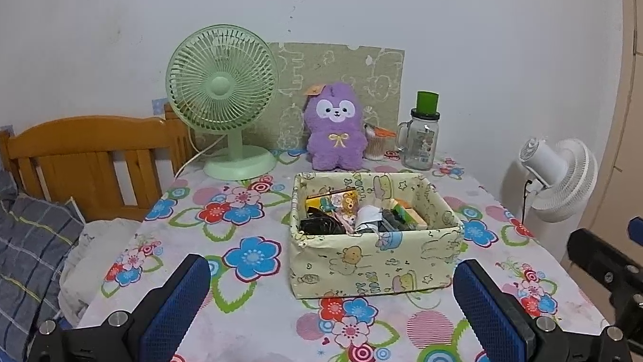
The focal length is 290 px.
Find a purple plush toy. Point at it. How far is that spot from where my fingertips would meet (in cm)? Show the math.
Where the fingertips would meet: pixel (329, 249), depth ≈ 13.1 cm
Purple plush toy: pixel (333, 114), depth ≈ 66.9 cm
Forward = object depth − fingertip depth = 66.9 − 13.1 = 53.8 cm
Right of the fingertips ≈ 0.7 cm
Down from the fingertips ≈ -17.1 cm
Straight-line distance = √(forward² + right² + down²) = √(53.8² + 0.7² + (-17.1)²) = 56.5 cm
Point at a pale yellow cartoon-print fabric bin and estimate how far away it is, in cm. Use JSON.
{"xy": [360, 265], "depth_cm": 30.2}
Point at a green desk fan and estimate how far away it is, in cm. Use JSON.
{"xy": [222, 71], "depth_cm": 48.0}
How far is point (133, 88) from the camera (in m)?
0.658
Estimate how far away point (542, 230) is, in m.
1.059
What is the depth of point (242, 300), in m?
0.321
